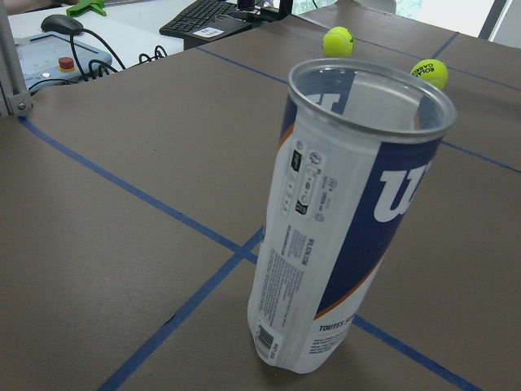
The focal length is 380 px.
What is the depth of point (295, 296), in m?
0.22
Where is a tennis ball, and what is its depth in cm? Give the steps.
Location: (339, 41)
Edges: (323, 41), (353, 41)
Size in pixels = 353 - 323 = 30 px
Physical size ≈ 6.3 cm
Distance from the camera = focal length · physical size / size in pixels = 380 · 6.3 / 30 = 79.8 cm
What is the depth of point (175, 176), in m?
0.45
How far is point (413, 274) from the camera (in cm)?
37.5
